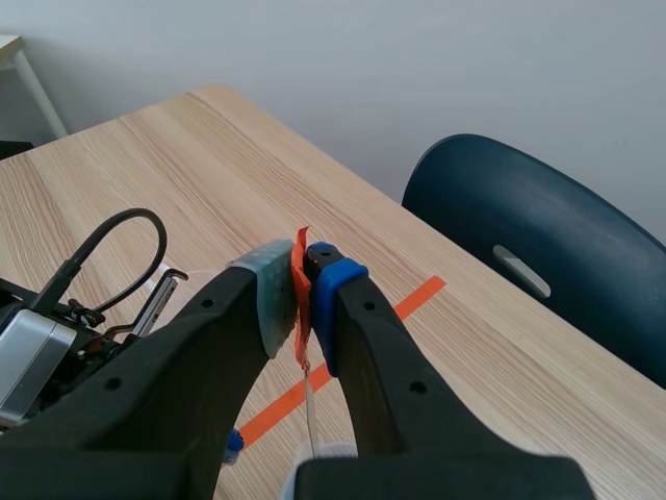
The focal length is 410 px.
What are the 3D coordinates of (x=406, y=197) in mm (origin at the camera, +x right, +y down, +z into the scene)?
(111, -84, 680)

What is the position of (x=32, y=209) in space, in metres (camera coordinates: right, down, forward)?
(-0.473, -0.059, 0.619)

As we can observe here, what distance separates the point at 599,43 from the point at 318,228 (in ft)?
2.630

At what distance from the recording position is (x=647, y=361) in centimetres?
46.1

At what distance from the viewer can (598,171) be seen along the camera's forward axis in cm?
113.9

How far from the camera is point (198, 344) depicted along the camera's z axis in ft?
0.251

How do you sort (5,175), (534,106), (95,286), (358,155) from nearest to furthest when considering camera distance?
(95,286) → (5,175) → (534,106) → (358,155)

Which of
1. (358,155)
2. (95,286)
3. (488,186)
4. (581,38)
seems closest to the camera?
(95,286)

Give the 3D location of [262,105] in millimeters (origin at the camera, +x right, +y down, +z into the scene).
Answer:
(-213, -393, 1124)

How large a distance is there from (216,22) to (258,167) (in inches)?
20.59

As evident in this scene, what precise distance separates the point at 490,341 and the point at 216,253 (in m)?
0.369

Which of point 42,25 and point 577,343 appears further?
point 42,25

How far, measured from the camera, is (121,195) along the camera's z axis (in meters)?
0.641

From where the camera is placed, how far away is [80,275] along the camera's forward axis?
536 mm

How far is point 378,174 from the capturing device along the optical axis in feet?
4.095

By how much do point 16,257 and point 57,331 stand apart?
1.498ft

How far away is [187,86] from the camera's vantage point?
1.109 meters

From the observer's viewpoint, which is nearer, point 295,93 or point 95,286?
point 95,286

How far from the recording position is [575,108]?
1008mm

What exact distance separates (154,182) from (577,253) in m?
0.639

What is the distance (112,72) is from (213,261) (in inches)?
34.18

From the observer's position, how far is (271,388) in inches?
17.12

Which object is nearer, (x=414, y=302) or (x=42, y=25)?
(x=414, y=302)
